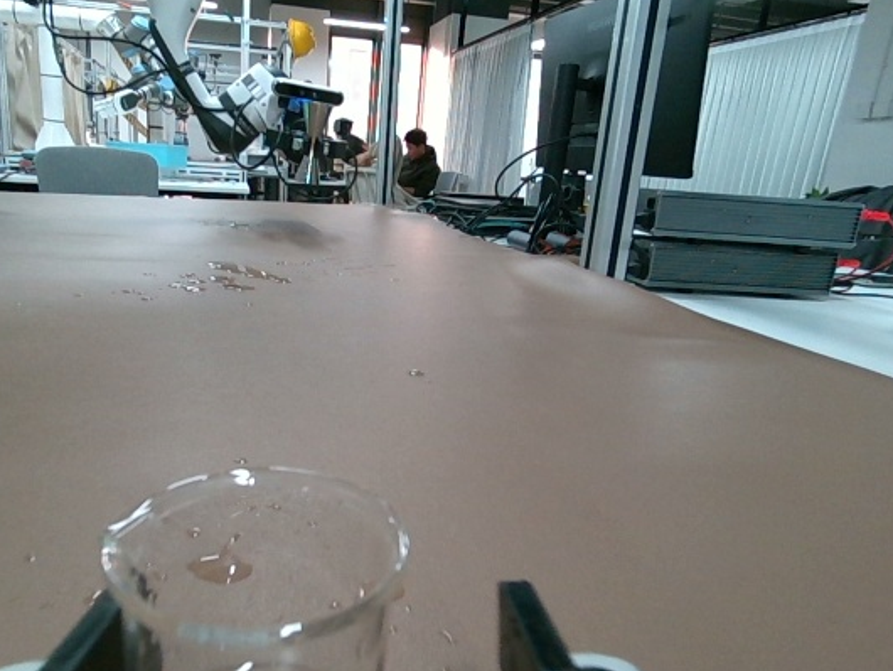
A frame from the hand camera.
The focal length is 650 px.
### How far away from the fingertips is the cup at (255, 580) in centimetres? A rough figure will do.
4

